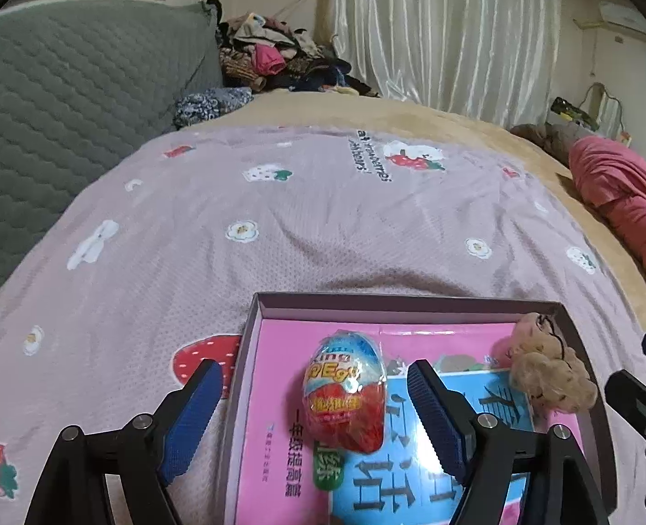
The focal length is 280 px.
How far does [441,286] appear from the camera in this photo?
25.3 centimetres

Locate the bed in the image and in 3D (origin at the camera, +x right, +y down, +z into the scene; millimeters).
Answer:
(277, 230), at (-49, -35, 303)

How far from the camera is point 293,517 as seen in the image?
4.63 inches

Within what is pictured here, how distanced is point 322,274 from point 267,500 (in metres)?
0.192

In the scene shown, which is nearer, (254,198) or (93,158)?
(254,198)

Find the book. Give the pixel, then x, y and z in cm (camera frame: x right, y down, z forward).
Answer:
(277, 431), at (-3.0, 11.1, 16.1)

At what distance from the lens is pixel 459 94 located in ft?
6.280

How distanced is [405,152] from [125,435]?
0.594 metres

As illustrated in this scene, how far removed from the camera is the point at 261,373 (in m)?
0.191

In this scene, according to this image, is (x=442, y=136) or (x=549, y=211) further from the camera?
(x=442, y=136)

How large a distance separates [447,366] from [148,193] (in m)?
0.447

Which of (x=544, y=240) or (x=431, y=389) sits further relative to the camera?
(x=544, y=240)

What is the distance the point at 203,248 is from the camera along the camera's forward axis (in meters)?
0.281

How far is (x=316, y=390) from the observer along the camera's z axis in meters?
0.145

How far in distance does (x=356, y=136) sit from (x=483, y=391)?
54.3cm

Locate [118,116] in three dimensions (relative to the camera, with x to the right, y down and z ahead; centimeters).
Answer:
(-54.0, -40.8, 53.3)

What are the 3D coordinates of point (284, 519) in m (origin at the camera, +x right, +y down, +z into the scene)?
(-0.023, 0.153, 0.116)

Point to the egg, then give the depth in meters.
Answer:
(345, 393), 0.139 meters

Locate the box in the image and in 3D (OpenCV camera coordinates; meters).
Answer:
(249, 340), at (-0.052, 0.055, 0.191)

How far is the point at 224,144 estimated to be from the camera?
518 millimetres

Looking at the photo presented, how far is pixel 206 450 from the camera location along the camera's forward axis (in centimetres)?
14.5
